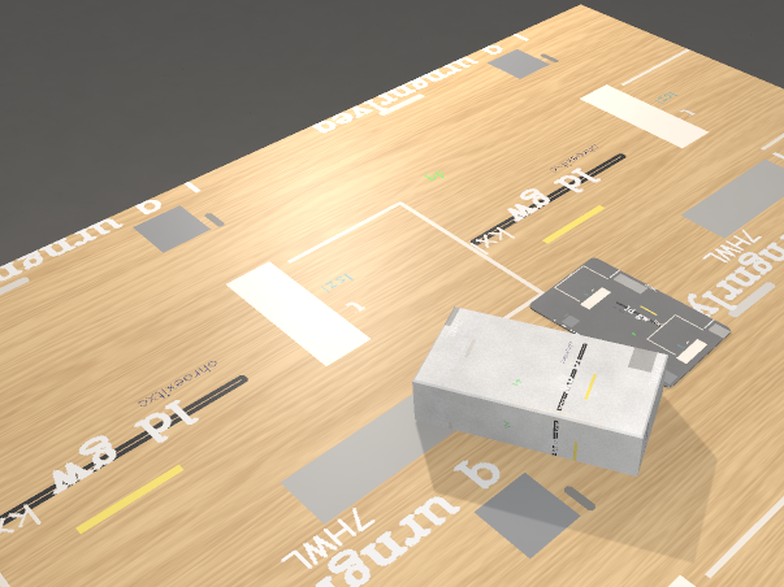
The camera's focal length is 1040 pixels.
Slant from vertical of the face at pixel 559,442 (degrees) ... 0
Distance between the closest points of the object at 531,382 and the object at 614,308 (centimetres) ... 0.5
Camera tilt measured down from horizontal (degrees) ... 40
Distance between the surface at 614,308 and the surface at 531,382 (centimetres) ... 9.2
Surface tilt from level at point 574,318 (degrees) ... 0
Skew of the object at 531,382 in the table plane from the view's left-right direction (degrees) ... 23
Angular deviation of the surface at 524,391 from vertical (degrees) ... 90
